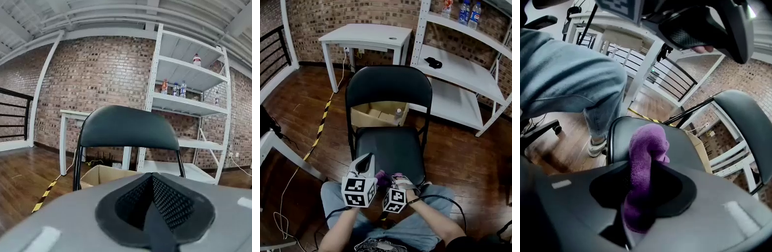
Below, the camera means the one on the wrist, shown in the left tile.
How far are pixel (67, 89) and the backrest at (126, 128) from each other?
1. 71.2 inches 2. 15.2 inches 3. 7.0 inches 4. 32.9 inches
1
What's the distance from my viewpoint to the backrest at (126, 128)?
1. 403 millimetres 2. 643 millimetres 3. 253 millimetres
1
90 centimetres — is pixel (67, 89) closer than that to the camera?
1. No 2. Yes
1
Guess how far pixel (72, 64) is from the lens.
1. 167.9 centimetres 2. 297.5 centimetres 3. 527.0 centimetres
1
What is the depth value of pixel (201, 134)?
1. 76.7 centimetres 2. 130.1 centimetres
2
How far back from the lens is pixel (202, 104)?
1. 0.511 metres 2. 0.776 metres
2
